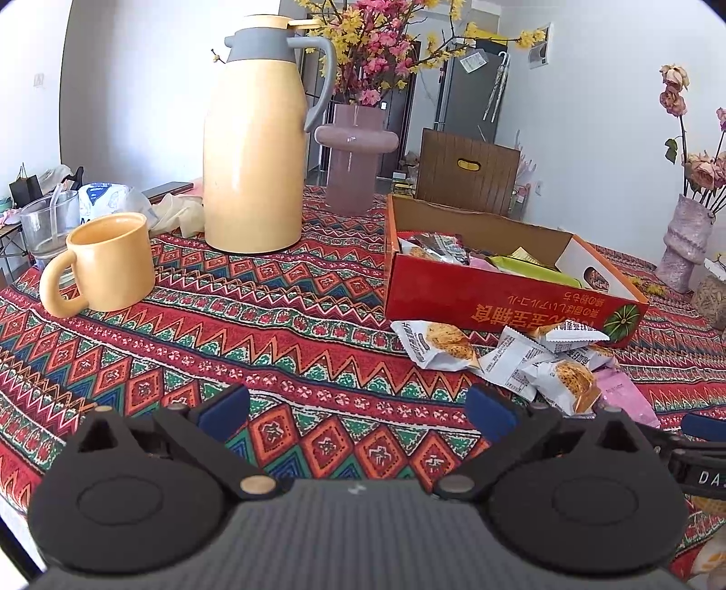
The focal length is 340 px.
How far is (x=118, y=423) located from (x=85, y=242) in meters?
0.330

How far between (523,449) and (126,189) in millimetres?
487

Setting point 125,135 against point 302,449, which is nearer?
point 302,449

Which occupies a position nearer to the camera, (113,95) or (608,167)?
(608,167)

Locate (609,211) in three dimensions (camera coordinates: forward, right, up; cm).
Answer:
(109.3, 104.4, 38.0)

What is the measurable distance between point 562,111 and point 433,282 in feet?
6.317

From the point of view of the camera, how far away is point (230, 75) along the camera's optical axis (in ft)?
1.017

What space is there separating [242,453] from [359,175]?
50.2cm

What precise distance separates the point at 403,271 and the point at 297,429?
0.164 meters

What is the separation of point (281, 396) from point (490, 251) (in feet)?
1.380

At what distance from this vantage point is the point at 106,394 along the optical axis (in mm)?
196

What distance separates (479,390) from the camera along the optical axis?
0.123 meters

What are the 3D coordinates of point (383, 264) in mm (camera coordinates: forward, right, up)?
(432, 31, 49)

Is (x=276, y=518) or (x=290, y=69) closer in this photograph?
(x=276, y=518)

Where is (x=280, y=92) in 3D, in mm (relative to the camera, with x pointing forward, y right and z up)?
(331, -90, 243)

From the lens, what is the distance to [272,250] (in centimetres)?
42.5

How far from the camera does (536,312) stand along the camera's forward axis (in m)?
0.310

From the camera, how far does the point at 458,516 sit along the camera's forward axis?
0.049 m

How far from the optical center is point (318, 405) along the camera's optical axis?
0.229 metres

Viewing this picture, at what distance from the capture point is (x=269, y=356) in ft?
0.854

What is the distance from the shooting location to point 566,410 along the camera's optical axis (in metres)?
0.218

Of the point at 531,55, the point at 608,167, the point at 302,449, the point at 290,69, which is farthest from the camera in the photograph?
the point at 531,55

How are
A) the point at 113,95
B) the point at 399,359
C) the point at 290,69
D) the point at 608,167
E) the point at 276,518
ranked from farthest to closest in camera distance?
the point at 113,95 > the point at 608,167 > the point at 290,69 > the point at 399,359 > the point at 276,518
